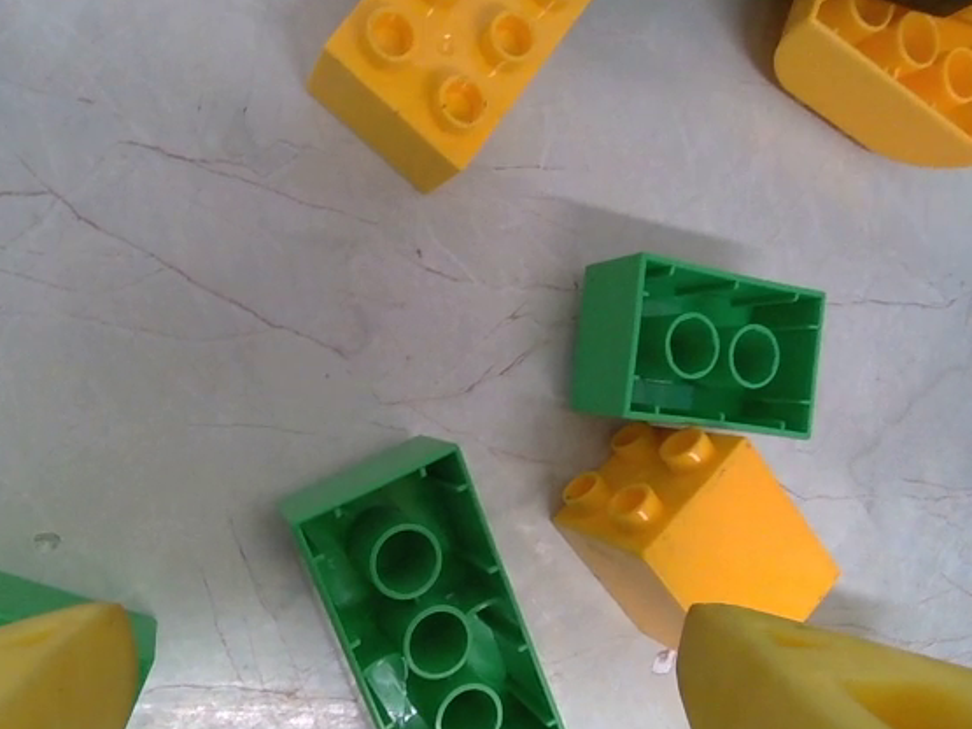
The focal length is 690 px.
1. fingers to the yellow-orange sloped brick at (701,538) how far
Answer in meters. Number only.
0.064
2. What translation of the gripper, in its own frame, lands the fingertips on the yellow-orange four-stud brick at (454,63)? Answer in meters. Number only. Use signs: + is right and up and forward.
(0.009, 0.070, 0.066)
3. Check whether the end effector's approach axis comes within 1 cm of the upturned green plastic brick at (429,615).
Nope.
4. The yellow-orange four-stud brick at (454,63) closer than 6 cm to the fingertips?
Nope.
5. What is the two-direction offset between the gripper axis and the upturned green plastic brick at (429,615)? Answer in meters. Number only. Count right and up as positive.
(0.004, -0.020)
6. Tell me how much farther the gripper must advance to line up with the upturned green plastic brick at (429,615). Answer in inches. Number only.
1.0
